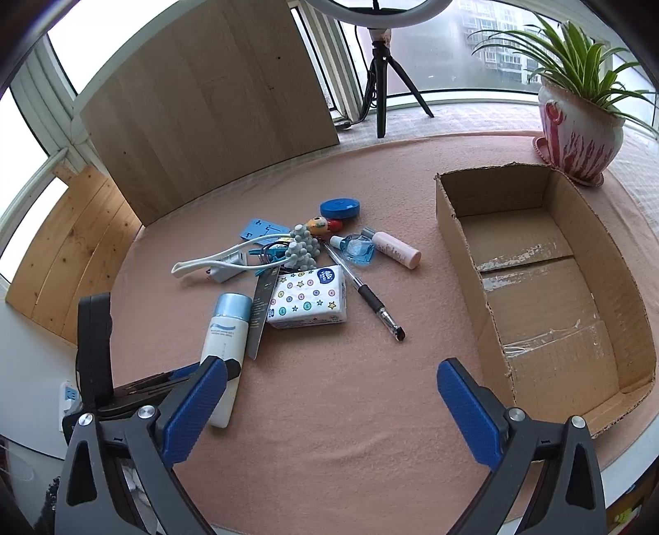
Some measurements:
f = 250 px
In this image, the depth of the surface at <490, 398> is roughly 7 centimetres.
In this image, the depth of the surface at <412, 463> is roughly 16 centimetres.
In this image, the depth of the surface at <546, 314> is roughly 17 centimetres.
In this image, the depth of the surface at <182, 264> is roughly 33 centimetres.
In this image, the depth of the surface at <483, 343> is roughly 17 centimetres.
